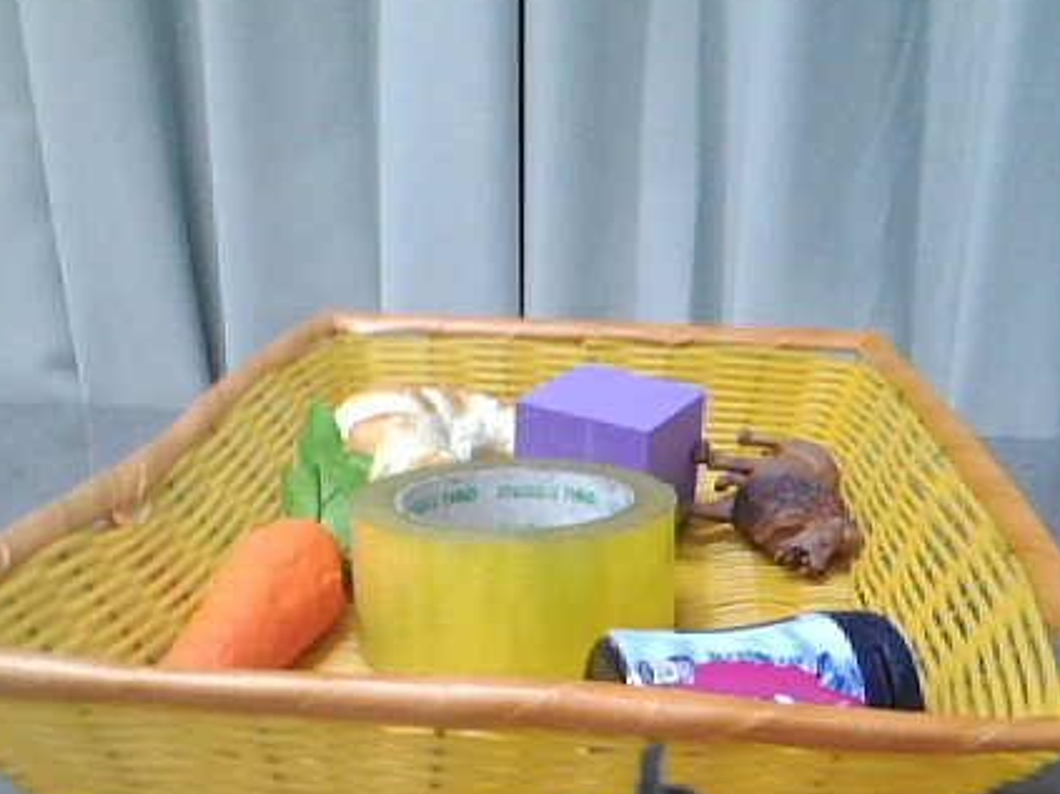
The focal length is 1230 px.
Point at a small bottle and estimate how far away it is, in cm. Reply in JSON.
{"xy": [855, 657], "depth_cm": 30.9}
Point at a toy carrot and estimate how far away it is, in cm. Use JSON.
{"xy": [276, 589], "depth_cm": 38.8}
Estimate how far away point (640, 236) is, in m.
0.75
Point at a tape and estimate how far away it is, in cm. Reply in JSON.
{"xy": [489, 564], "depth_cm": 36.9}
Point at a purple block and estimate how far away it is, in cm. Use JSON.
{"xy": [595, 414], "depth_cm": 48.4}
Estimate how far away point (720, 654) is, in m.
0.30
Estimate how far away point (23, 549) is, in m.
0.34
